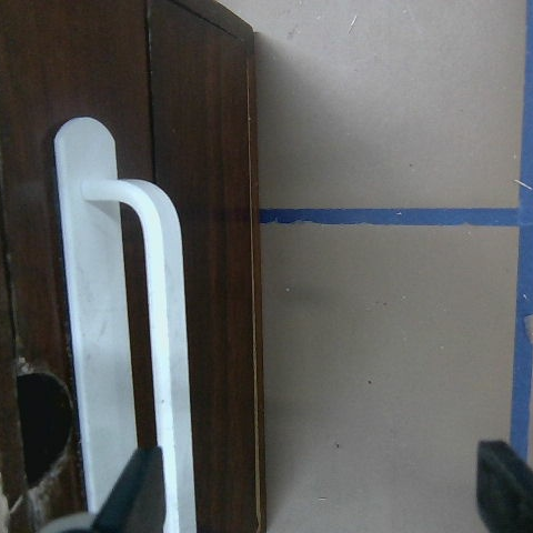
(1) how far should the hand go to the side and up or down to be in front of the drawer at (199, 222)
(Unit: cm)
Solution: left: 5.3 cm / up: 7.1 cm
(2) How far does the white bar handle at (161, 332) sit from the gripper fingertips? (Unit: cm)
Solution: 6.6 cm
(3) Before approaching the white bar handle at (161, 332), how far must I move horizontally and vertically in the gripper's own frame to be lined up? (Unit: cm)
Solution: left: 5.3 cm / up: 3.4 cm
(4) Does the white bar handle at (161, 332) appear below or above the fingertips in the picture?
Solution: above
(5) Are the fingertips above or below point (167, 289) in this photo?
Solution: below
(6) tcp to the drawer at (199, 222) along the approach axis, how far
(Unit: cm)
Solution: 10.9 cm
